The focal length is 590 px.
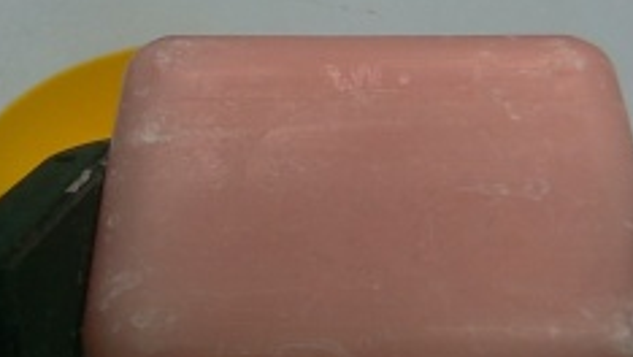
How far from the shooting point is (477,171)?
0.069m

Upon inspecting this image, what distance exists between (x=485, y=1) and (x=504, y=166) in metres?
0.261

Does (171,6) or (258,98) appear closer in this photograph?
(258,98)

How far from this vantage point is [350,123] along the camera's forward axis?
71 mm

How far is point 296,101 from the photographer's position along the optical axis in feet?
0.236

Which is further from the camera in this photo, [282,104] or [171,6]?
[171,6]

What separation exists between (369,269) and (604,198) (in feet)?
0.094

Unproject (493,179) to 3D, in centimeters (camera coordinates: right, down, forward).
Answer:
(2.1, 0.0, 6.9)

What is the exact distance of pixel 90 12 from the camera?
272 mm

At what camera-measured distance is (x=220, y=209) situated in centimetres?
6.7

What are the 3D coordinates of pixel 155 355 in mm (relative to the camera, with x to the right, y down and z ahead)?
(-17, 19, 63)

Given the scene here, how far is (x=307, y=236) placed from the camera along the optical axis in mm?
66

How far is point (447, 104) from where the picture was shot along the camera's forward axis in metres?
0.072

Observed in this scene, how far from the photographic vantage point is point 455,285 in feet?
0.212

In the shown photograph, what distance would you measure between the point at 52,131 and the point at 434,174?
156 mm

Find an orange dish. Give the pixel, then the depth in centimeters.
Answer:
(47, 128), 18.7 centimeters

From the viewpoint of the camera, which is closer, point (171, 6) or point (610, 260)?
point (610, 260)
